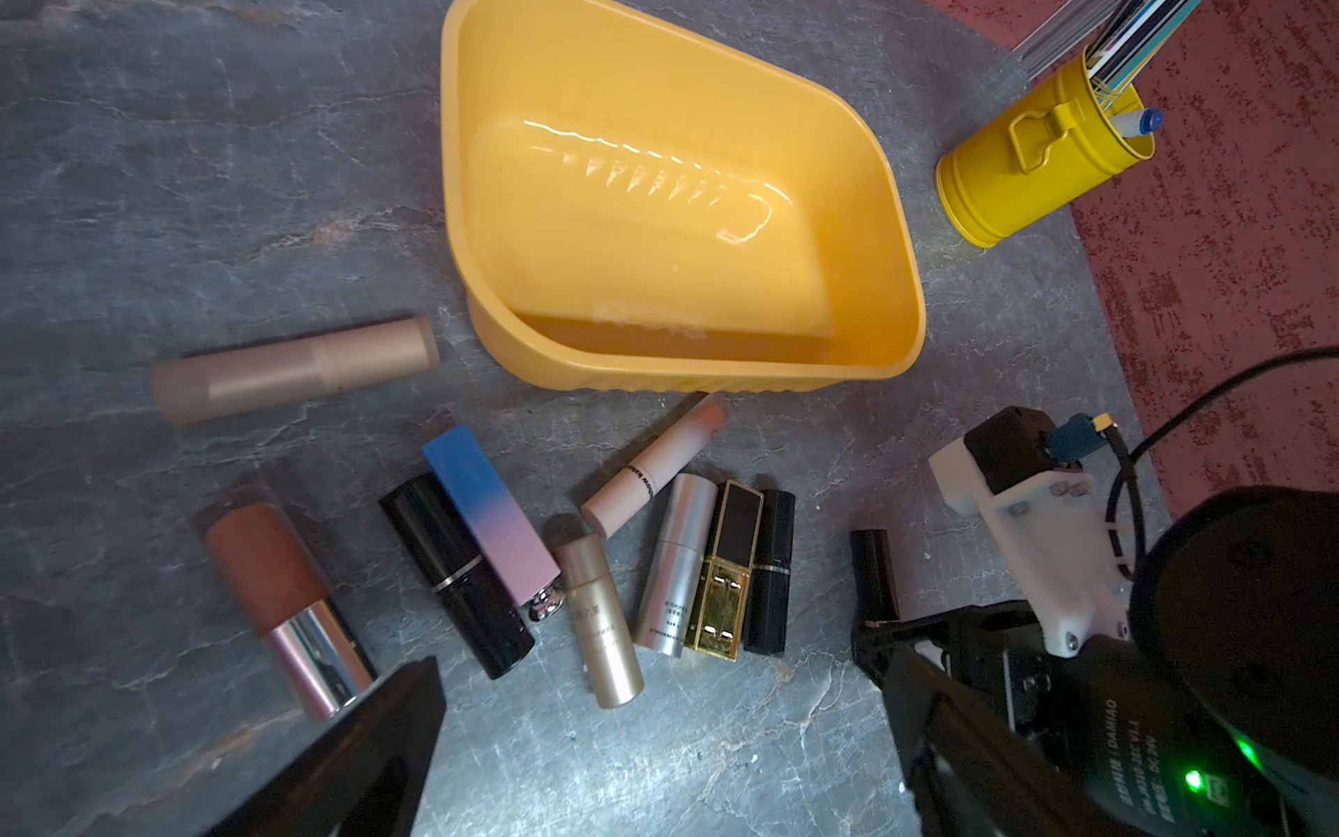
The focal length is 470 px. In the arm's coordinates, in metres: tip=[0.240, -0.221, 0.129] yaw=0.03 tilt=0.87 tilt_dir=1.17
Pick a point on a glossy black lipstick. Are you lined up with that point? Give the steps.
Glossy black lipstick: pixel (874, 572)
Going straight down, the gripper lands at: (541, 626)
Gap right in the image: about 0.191 m
Gap up in the image: about 0.019 m
Image right, in the arm's axes = (cos(yaw), sin(yaw)) = (cos(0.03), sin(0.03)) = (1.000, 0.030)
Image up, in the arm's axes = (-sin(yaw), cos(yaw)) = (-0.030, 1.000)
Move = gap right * image right + gap up * image up = 0.191 * (1.000, 0.030) + 0.019 * (-0.030, 1.000) = (0.190, 0.025) m
Target = tip + move = (0.240, -0.221) + (0.190, 0.025) = (0.430, -0.196) m
Distance to move = sqrt(0.190^2 + 0.025^2) = 0.192 m
Lined up (within 0.02 m)? 0.192 >= 0.02, so no
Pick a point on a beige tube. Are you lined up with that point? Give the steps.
Beige tube: pixel (294, 368)
Going straight down, the gripper lands at: (541, 626)
Gap right in the image: about -0.096 m
Gap up in the image: about 0.085 m
Image right, in the arm's axes = (cos(yaw), sin(yaw)) = (cos(0.03), sin(0.03)) = (1.000, 0.030)
Image up, in the arm's axes = (-sin(yaw), cos(yaw)) = (-0.030, 1.000)
Move = gap right * image right + gap up * image up = -0.096 * (1.000, 0.030) + 0.085 * (-0.030, 1.000) = (-0.099, 0.082) m
Target = tip + move = (0.240, -0.221) + (-0.099, 0.082) = (0.141, -0.139) m
Distance to move = sqrt((-0.099)^2 + 0.082^2) = 0.129 m
Lined up (within 0.02 m)? 0.129 >= 0.02, so no
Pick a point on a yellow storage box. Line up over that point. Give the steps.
Yellow storage box: pixel (651, 238)
Going straight down, the gripper lands at: (541, 626)
Gap right in the image: about 0.048 m
Gap up in the image: about 0.190 m
Image right, in the arm's axes = (cos(yaw), sin(yaw)) = (cos(0.03), sin(0.03)) = (1.000, 0.030)
Image up, in the arm's axes = (-sin(yaw), cos(yaw)) = (-0.030, 1.000)
Move = gap right * image right + gap up * image up = 0.048 * (1.000, 0.030) + 0.190 * (-0.030, 1.000) = (0.042, 0.191) m
Target = tip + move = (0.240, -0.221) + (0.042, 0.191) = (0.282, -0.030) m
Distance to move = sqrt(0.042^2 + 0.191^2) = 0.196 m
Lined up already (within 0.02 m)? 0.196 >= 0.02, so no
